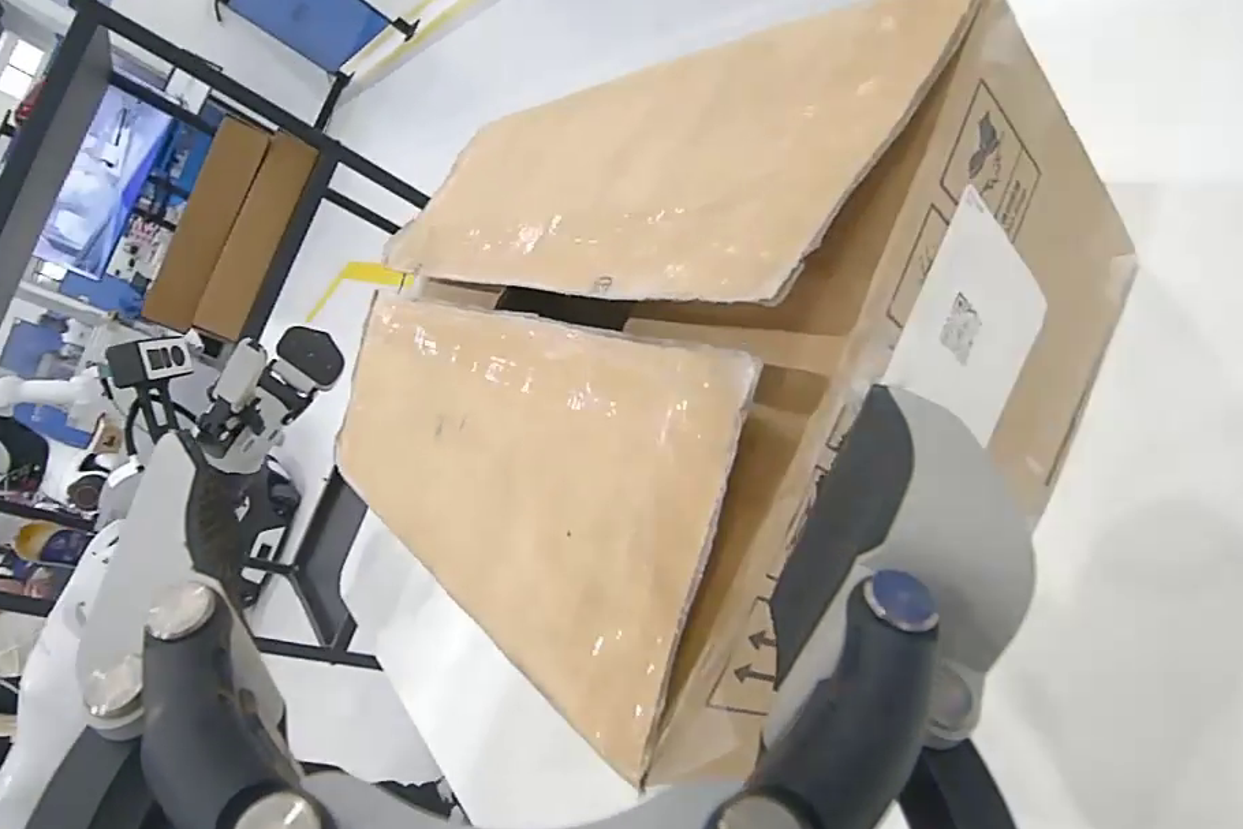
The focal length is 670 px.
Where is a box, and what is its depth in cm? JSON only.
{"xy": [672, 273], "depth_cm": 19.8}
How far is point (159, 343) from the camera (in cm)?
52.6
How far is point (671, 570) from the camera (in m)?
0.180
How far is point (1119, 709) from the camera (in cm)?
21.6
